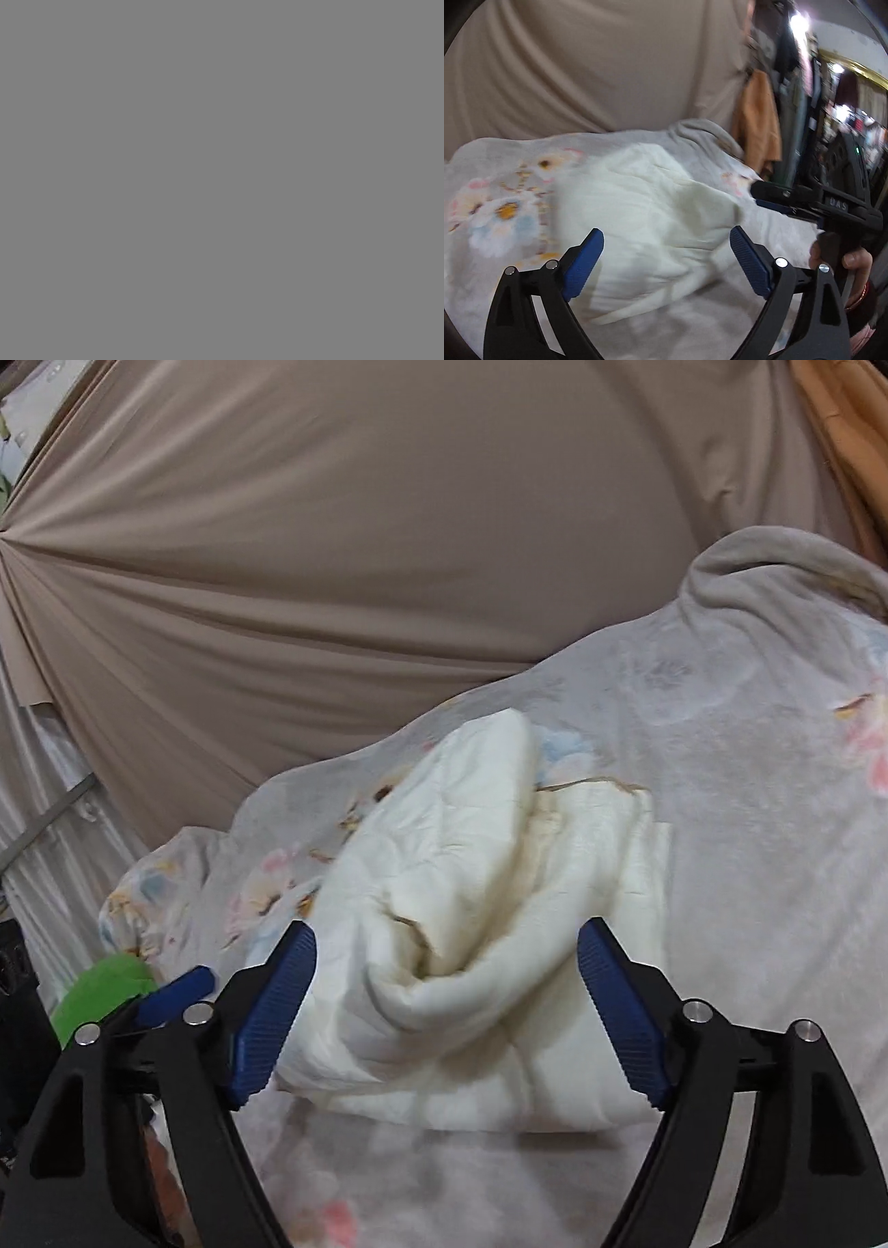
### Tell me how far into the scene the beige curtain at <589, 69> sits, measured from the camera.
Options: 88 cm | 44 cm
44 cm

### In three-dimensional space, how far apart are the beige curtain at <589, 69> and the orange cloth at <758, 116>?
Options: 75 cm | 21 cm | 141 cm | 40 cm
75 cm

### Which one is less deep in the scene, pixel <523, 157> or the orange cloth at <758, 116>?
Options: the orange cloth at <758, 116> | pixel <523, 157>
pixel <523, 157>

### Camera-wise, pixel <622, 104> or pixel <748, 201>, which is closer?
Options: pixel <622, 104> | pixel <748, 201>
pixel <748, 201>

